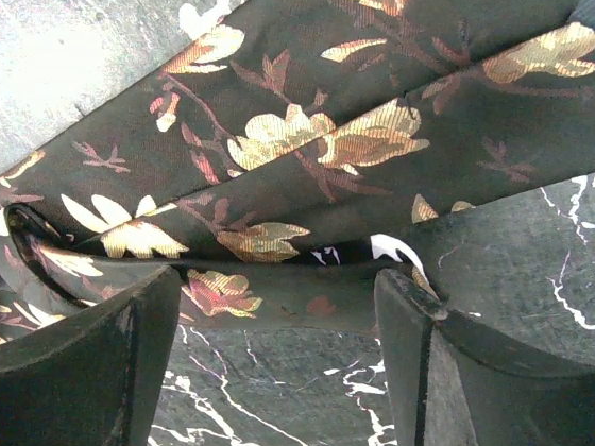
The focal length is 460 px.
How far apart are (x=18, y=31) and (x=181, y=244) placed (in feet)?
0.251

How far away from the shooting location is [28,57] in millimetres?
132

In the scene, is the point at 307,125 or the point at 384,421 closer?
the point at 307,125

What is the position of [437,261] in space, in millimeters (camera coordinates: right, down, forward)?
(44, 12, 146)

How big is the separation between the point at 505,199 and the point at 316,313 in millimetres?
67

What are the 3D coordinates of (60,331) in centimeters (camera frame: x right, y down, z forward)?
(-4.7, 2.2, 9.1)

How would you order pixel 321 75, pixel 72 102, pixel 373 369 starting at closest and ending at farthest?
1. pixel 321 75
2. pixel 72 102
3. pixel 373 369

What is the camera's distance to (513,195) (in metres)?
0.128

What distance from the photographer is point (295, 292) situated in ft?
0.478

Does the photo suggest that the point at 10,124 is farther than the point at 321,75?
Yes

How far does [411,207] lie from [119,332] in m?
0.082

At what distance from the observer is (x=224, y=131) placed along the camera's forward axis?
0.131 m

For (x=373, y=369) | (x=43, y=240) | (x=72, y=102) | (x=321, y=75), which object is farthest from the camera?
(x=373, y=369)

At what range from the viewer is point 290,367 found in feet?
0.623

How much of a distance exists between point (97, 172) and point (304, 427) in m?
0.146

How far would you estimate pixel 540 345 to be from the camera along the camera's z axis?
15.7 cm

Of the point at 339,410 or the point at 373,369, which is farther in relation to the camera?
the point at 339,410

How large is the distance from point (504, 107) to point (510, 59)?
0.035 feet

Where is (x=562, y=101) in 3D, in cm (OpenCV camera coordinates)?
(6.1, -2.8, 10.4)

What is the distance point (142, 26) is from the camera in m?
0.120

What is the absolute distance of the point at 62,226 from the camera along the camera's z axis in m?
0.162

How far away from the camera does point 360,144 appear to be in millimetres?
121

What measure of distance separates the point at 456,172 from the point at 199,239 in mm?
81
